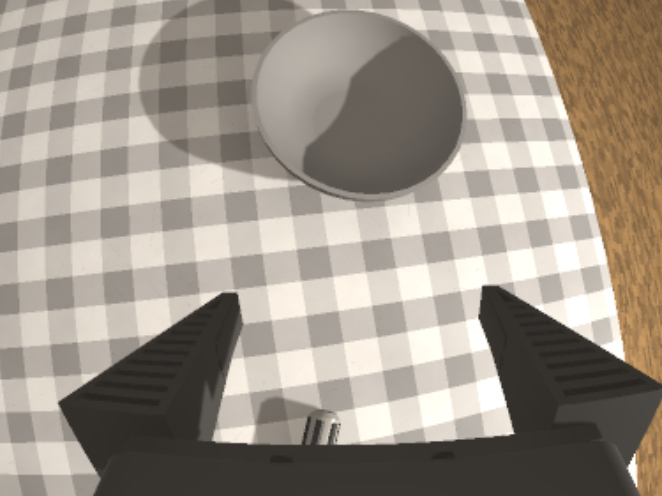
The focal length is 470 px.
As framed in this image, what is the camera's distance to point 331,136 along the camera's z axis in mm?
302

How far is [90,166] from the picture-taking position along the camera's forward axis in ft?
0.914

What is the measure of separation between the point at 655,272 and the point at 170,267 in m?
1.641

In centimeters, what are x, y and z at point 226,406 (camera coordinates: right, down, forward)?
(-6.2, 9.3, 26.2)

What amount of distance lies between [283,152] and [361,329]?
0.382ft

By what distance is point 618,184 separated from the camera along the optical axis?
1408mm

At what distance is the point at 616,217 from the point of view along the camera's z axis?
4.520 ft

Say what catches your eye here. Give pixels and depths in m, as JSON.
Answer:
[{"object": "bowl", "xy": [359, 105], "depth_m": 0.310}]

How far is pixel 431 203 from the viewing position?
307mm

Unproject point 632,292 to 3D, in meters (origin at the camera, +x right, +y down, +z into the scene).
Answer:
(0.998, 0.152, 1.330)

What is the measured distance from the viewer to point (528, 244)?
0.312 m

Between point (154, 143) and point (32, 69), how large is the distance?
4.97 inches

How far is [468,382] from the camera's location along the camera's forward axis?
285mm

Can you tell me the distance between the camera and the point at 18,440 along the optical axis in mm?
236

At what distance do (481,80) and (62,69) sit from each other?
0.317 metres
